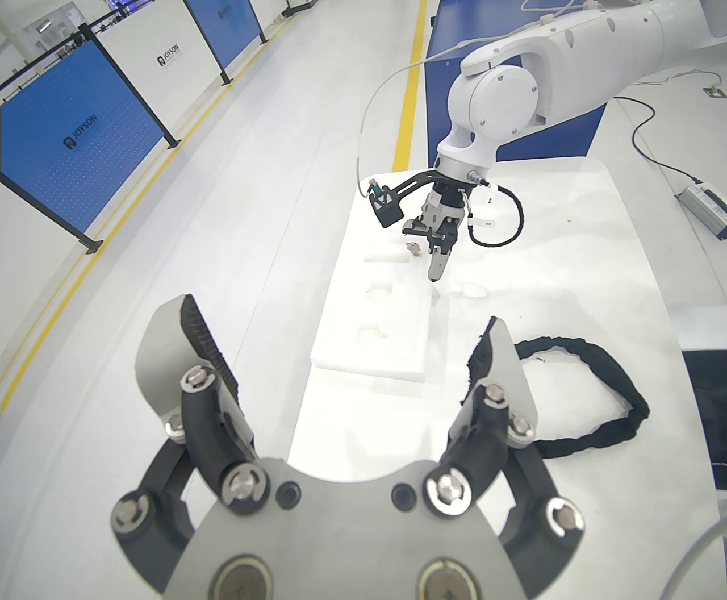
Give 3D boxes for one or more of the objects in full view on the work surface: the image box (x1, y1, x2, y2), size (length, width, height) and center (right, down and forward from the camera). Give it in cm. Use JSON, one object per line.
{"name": "black fabric loop", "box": [515, 337, 650, 459], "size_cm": [16.7, 15.7, 2.1], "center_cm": [31.0, 13.1, 39.0]}

